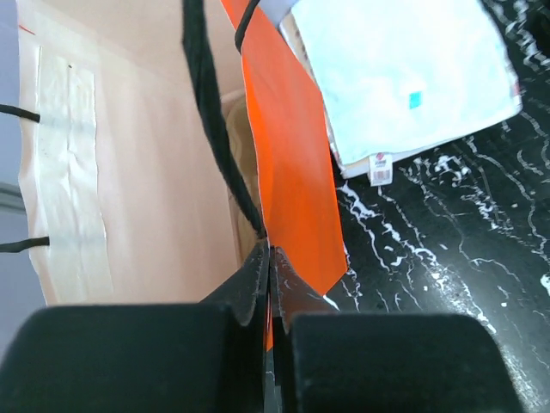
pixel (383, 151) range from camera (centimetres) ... 46
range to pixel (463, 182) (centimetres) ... 45
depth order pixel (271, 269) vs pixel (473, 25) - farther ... pixel (473, 25)
